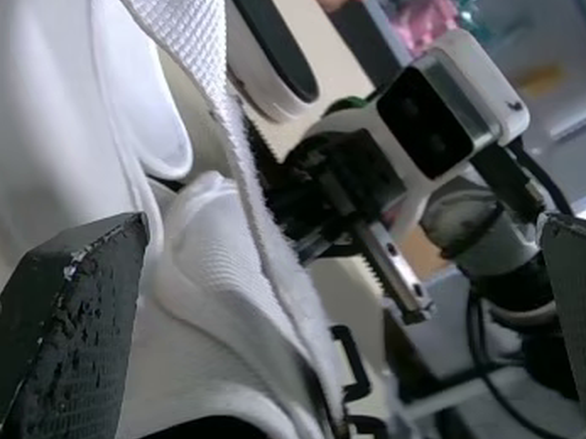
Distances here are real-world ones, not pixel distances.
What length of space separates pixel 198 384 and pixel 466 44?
185 millimetres

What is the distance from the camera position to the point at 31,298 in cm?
6.9

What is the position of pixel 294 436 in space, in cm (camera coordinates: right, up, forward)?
(0.0, -4.3, 13.5)

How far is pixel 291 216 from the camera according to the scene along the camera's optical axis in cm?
27.8

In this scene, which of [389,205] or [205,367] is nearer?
[205,367]

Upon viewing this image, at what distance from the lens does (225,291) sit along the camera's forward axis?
143 mm

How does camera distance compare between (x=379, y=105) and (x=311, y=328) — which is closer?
(x=311, y=328)

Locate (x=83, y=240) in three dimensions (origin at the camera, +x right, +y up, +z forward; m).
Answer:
(-0.026, -0.003, 0.081)

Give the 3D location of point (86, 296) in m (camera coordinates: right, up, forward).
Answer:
(-0.024, -0.009, 0.076)

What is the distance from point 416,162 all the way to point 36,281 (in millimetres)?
215

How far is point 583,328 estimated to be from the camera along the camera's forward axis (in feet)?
0.303

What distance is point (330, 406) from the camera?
146 millimetres

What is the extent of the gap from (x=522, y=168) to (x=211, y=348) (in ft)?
0.607

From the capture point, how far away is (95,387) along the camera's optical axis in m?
0.080

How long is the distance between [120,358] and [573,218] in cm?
7.0

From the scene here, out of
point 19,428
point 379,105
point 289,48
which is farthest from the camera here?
point 289,48

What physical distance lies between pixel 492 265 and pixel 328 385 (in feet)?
0.910

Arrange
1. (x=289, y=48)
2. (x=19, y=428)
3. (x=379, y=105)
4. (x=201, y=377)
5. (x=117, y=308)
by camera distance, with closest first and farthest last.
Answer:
(x=19, y=428), (x=117, y=308), (x=201, y=377), (x=379, y=105), (x=289, y=48)

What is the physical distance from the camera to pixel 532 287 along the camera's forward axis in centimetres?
41.8

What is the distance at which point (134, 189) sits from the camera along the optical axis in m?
0.151

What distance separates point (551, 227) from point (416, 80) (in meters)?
0.160

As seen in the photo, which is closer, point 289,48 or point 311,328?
point 311,328

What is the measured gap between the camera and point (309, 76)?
0.470 meters
